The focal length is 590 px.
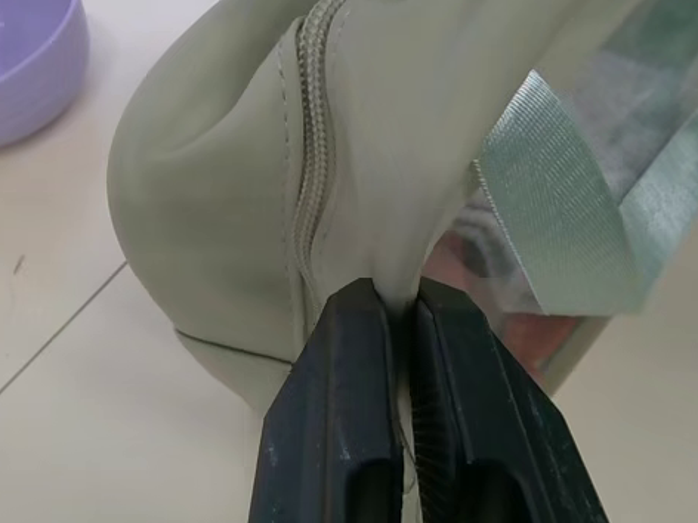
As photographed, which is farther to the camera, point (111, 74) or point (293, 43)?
point (111, 74)

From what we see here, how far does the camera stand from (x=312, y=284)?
0.386 ft

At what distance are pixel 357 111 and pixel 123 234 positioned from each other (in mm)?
69

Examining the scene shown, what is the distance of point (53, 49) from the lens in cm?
30.3

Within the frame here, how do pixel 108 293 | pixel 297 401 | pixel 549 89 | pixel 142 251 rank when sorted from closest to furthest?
pixel 297 401, pixel 549 89, pixel 142 251, pixel 108 293

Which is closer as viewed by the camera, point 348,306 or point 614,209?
point 348,306

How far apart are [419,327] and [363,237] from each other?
0.02 meters

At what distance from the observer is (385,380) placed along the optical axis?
0.225 ft

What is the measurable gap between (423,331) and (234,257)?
0.06 meters

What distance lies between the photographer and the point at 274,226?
116mm

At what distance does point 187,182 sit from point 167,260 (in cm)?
2.4

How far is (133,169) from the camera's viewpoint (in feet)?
0.41

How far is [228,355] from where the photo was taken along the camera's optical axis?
15.1 cm

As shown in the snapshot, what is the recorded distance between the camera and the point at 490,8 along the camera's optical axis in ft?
0.30

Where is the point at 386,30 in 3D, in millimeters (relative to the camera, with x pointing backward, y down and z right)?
(-98, -39, 6)

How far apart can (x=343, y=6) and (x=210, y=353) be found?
0.09m

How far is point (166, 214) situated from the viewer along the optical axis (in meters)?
0.13

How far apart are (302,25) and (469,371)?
0.07 meters

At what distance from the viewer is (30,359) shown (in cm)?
26.2

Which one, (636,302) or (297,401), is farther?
(636,302)

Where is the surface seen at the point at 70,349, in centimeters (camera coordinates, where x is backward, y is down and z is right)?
(-26.2, 4.0, -12.7)

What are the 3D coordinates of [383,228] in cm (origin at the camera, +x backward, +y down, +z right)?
(-9.0, -0.5, 0.5)

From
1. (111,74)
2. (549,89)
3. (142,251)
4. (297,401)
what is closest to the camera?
(297,401)
